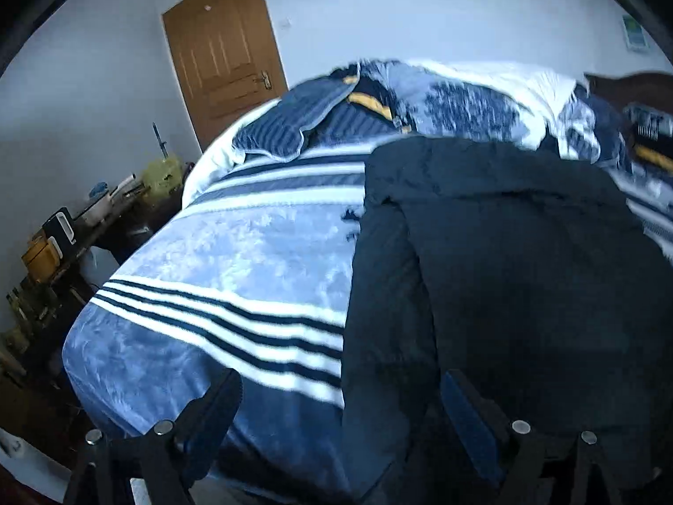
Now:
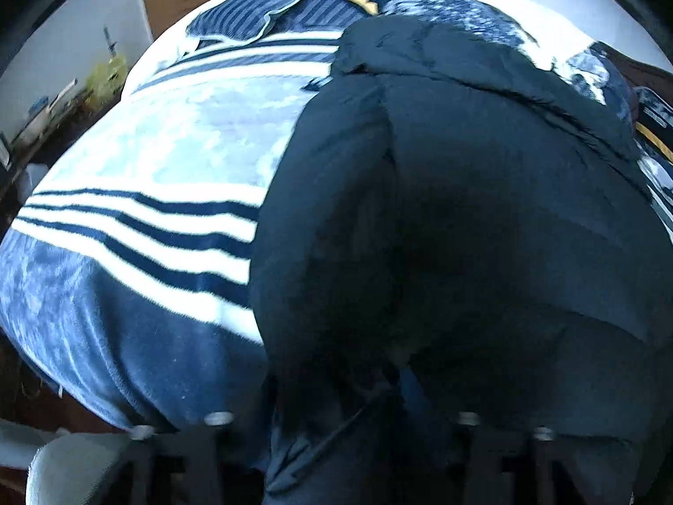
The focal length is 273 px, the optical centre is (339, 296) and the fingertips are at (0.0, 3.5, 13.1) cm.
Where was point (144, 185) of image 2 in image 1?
[231, 297]
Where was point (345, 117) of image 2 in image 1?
[386, 259]
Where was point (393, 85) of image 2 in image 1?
[414, 222]
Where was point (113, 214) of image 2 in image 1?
[208, 316]
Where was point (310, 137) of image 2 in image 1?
[365, 277]
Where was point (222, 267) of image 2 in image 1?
[302, 358]
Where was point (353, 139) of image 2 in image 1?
[394, 275]
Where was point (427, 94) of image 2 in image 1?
[439, 220]
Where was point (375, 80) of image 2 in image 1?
[400, 214]
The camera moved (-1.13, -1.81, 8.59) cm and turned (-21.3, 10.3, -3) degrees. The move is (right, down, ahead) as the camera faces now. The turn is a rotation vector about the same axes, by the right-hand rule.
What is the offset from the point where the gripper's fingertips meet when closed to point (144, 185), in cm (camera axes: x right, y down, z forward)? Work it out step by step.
In image 1: (231, 297)
Lens distortion: too large to triangulate
Depth ~ 17.4 cm
Right of the camera ~ -16.7 cm
Down from the camera ~ -9.4 cm
Offset = (right, down, depth) - fingertips = (-16.7, -9.4, 17.4) - (0.0, 3.5, 13.1) = (-16.7, -12.9, 4.3) cm
Is that point where the fingertips would close? no
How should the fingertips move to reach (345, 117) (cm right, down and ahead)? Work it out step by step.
In image 1: (386, 259)
Lens distortion: too large to triangulate
Depth ~ 16.8 cm
Right of the camera ~ 0.5 cm
Down from the camera ~ -13.0 cm
Offset = (right, down, depth) - fingertips = (0.5, -13.0, 16.8) - (0.0, 3.5, 13.1) = (0.5, -16.5, 3.7) cm
Is that point where the fingertips would close? no
